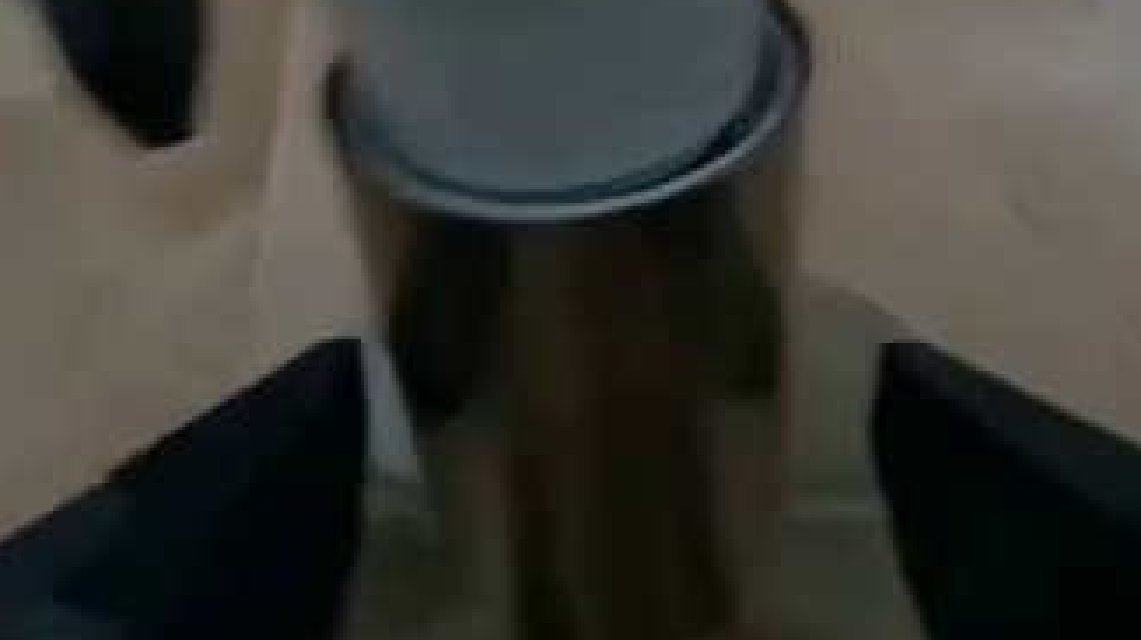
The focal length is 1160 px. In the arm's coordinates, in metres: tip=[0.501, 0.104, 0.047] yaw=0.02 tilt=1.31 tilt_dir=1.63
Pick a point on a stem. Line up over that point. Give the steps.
Stem: at (572, 365)
Spot straight below the gripper: (619, 393)
Offset right in the image ~ -0.004 m
Offset up in the image ~ -0.002 m
Image right, in the arm's axes = (cos(yaw), sin(yaw)) = (cos(0.02), sin(0.02)) = (1.000, 0.020)
Image up, in the arm's axes = (-sin(yaw), cos(yaw)) = (-0.020, 1.000)
Move = offset right * image right + offset up * image up = -0.004 * (1.000, 0.020) + (-0.002) * (-0.020, 1.000) = (-0.004, -0.002) m
Goal = tip + move = (0.501, 0.104) + (-0.004, -0.002) = (0.497, 0.102) m
Distance to move = sqrt((-0.004)**2 + (-0.002)**2) = 0.004 m
Lined up before moving (within 0.02 m)? 0.004 < 0.02, so yes
